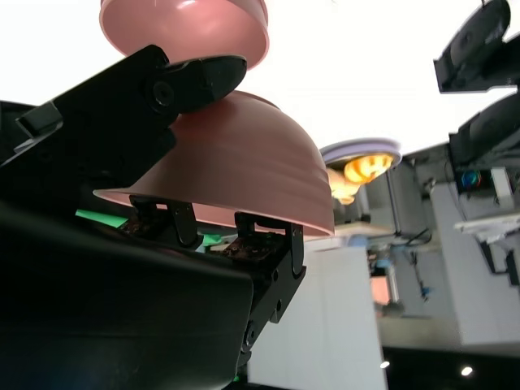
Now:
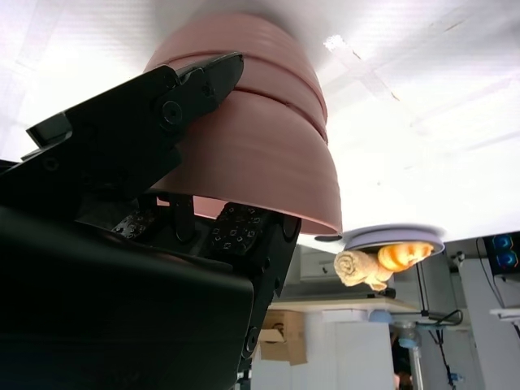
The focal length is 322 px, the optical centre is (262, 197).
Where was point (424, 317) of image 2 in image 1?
[397, 237]
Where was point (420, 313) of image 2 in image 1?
[393, 234]
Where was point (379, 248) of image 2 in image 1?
[344, 163]
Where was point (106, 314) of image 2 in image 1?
on the gripper
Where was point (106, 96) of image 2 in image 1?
on the gripper
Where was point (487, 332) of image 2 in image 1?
[454, 248]
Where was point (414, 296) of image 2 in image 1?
[388, 219]
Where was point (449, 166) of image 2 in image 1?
[394, 72]
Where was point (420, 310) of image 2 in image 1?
[393, 232]
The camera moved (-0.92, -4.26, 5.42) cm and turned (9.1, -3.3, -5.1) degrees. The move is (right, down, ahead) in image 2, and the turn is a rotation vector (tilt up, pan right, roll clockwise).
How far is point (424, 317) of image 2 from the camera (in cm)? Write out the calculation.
In image 1: (397, 237)
Lens distortion: small
Corrected for the turn = (397, 237) rotated by (-9.1, 3.3, 5.1) degrees = (418, 306)
Disparity in y = 306 − 317 = -11 px
Pixels from centre = 306 − 197 = 109 px
Depth = (focal length × move down − pixels from centre × move ahead) ÷ disparity = (322 × (-4.26) − 109 × 5.42) ÷ (-11) = (-1371.72 − 590.78) ÷ (-11) = -1962.5 ÷ (-11) = 178.4 cm
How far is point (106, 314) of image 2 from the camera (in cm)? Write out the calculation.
In image 1: it moves with the camera, so can't triangulate
Estimated depth ≈ 6.6 cm
